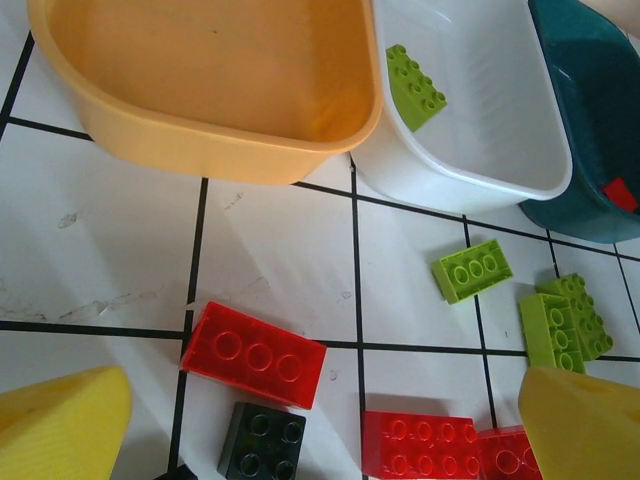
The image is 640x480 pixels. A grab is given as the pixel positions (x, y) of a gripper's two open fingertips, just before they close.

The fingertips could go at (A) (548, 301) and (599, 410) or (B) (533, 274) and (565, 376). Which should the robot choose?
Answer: B

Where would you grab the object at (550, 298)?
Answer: [[535, 269], [568, 381]]

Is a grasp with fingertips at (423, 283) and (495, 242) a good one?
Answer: No

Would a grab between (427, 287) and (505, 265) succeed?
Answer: Yes

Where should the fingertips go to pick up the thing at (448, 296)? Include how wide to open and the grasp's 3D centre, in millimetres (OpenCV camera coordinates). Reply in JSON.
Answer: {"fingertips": [[428, 302], [513, 279]], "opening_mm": 89, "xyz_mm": [113, 34, 285]}

